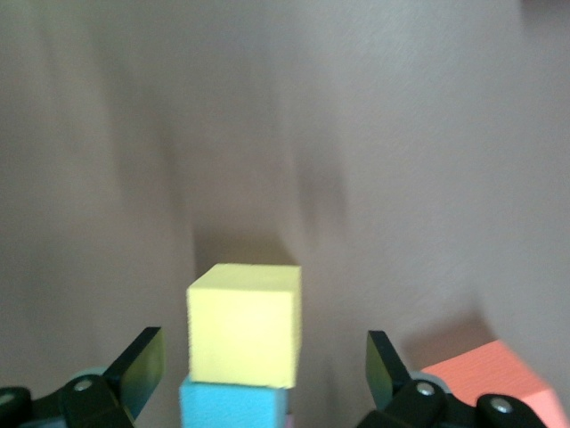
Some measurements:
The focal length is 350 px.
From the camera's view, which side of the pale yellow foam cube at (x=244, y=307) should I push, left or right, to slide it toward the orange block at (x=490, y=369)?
Left.
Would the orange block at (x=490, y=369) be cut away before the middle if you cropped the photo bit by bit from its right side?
Yes.
